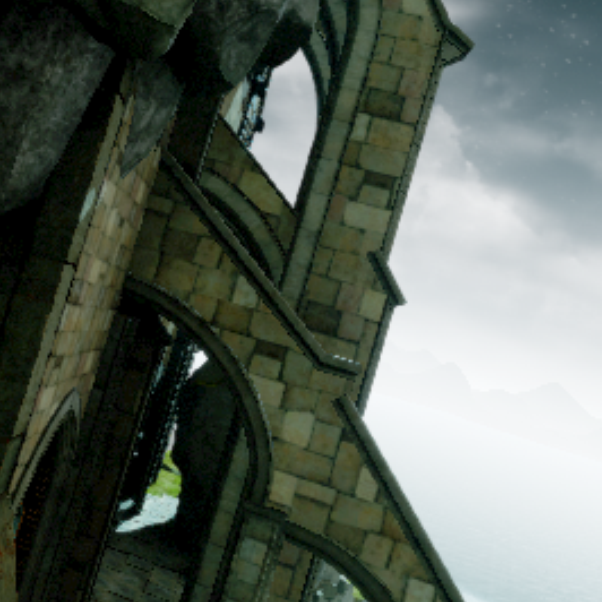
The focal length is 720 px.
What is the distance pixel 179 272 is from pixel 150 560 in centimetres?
1212

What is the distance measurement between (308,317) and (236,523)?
581cm

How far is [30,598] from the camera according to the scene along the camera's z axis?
511 inches

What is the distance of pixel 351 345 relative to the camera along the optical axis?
17752 mm

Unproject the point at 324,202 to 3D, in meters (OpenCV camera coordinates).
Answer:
(0.45, -2.38, 17.75)

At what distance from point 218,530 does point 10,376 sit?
946 cm

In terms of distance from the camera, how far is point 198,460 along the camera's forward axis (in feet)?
77.4

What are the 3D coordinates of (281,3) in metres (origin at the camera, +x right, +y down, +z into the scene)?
(-0.32, -4.37, 10.58)

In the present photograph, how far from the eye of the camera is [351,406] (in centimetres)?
1338

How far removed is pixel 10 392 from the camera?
9105 mm

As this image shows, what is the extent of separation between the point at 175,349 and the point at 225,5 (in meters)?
17.4

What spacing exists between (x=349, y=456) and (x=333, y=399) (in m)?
1.01

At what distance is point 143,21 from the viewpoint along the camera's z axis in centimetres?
837

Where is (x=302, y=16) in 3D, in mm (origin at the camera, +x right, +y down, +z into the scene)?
(-29, -4470, 11418)

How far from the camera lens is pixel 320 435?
44.1 ft

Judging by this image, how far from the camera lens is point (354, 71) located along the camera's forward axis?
17.9 m

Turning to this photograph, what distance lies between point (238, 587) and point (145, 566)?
919 cm

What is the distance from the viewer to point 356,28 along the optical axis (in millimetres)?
17975
